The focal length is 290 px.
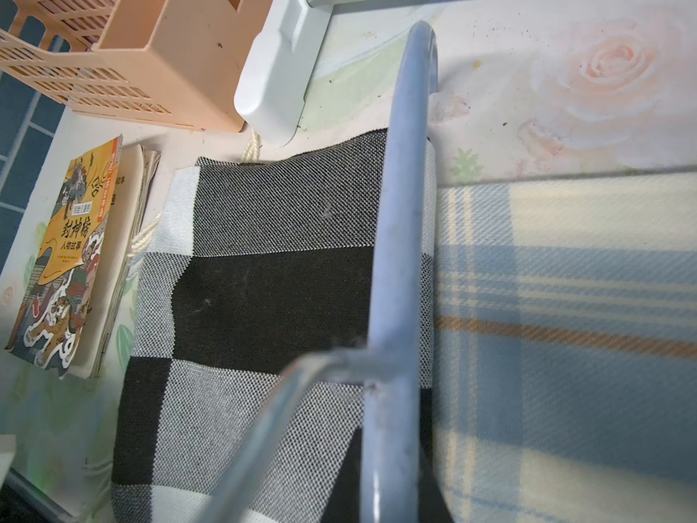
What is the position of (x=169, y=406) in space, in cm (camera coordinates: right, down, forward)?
(-12.4, 9.5, 21.5)

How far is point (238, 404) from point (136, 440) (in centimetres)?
8.8

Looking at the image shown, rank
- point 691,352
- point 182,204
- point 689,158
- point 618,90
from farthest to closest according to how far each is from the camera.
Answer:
point 182,204 → point 618,90 → point 689,158 → point 691,352

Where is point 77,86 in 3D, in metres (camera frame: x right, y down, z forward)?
(-0.281, -0.170, 0.345)

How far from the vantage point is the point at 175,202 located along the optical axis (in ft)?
0.896

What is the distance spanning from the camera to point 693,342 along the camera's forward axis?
121mm

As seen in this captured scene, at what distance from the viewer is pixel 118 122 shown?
411mm

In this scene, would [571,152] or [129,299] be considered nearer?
[571,152]

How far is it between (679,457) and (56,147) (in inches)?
27.73

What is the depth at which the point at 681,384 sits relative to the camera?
0.119m

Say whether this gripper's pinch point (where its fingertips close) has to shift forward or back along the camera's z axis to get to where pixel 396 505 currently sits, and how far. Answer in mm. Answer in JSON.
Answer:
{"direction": "back", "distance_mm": 32}

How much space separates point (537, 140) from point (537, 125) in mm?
11

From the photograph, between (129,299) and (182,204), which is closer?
(182,204)

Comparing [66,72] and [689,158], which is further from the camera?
[66,72]

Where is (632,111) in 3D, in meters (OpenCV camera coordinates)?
(0.178, -0.087, 0.169)

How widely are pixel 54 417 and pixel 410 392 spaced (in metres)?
0.424

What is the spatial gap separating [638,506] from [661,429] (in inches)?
1.32

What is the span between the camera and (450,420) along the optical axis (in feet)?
0.499

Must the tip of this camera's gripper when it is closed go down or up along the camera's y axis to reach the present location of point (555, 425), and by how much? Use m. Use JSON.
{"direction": "down", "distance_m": 0.023}

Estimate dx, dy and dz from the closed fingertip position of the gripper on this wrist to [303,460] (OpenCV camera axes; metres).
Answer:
(-0.033, 0.046, 0.064)

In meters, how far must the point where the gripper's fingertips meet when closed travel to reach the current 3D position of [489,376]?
0.088

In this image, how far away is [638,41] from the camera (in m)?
0.177

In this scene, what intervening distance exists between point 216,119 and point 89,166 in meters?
0.206

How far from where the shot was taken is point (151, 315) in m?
0.249

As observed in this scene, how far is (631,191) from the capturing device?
0.151 metres

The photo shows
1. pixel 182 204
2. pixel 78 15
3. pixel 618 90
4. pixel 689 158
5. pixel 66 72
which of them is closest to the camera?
pixel 689 158

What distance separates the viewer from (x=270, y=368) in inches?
7.40
